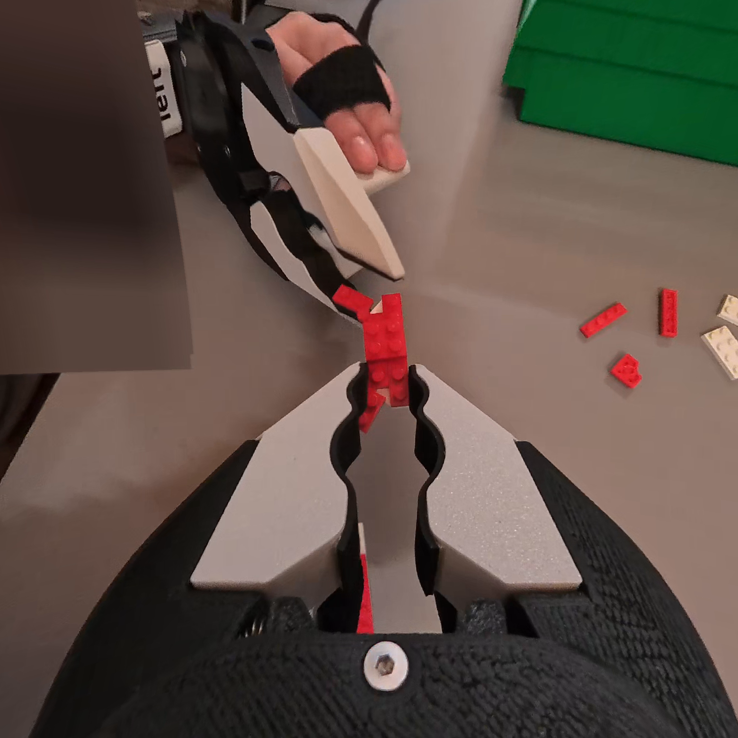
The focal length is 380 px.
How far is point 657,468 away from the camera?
0.678 feet

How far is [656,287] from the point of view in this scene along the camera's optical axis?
24.7 cm

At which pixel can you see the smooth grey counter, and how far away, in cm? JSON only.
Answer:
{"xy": [574, 223], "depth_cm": 26.9}

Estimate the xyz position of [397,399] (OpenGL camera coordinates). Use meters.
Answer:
(0.012, -0.012, -0.147)

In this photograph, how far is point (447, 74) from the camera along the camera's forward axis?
0.326 metres

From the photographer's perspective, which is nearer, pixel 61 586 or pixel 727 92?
pixel 61 586

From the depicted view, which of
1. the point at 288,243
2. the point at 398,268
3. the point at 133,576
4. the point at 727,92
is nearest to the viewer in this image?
the point at 133,576

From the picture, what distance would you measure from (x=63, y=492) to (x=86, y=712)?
0.756ft

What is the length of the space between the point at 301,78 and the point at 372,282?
114mm

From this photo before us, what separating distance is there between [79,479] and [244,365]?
115mm

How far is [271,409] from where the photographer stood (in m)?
0.237

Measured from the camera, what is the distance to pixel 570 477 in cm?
20.9

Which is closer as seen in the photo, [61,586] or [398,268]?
[398,268]

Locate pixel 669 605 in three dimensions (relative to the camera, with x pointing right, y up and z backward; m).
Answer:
(0.048, -0.038, -0.055)

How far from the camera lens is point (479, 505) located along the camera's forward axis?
75 millimetres

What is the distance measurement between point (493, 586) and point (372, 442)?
16.6 cm

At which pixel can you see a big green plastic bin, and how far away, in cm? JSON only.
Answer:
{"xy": [702, 60], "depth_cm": 22.8}

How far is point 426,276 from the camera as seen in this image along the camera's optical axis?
0.263 metres

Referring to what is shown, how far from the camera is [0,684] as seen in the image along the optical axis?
7.64 inches
